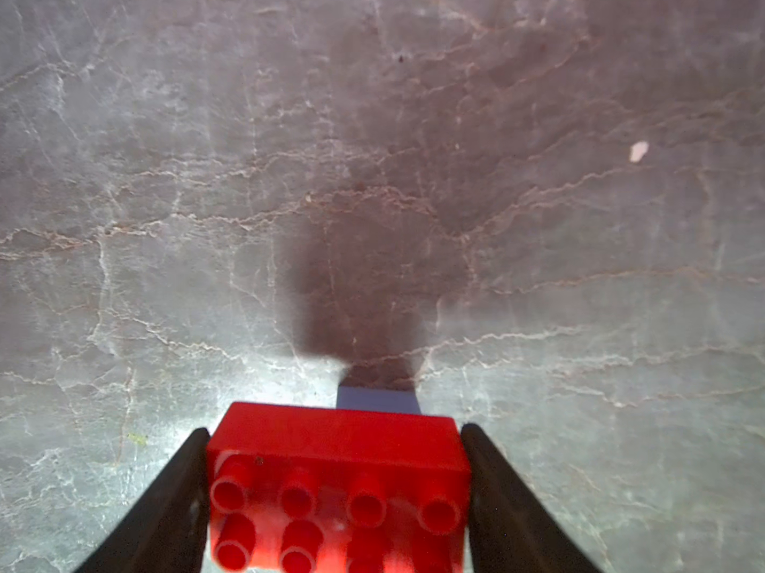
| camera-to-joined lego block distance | 8 centimetres |
